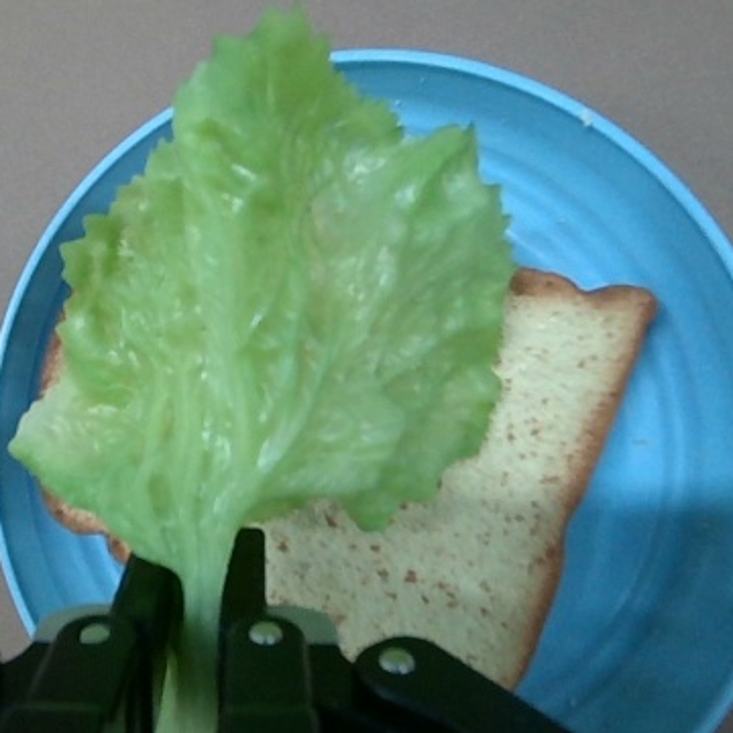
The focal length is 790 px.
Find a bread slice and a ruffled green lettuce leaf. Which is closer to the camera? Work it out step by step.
Bread slice: pixel (516, 473), depth ≈ 18.3 cm
Ruffled green lettuce leaf: pixel (292, 330), depth ≈ 13.4 cm
Comparison: 13.4 < 18.3
Answer: ruffled green lettuce leaf
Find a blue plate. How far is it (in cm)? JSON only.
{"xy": [699, 412], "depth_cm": 18.3}
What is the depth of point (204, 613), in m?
0.126
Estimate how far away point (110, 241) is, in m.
0.146
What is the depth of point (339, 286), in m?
0.138
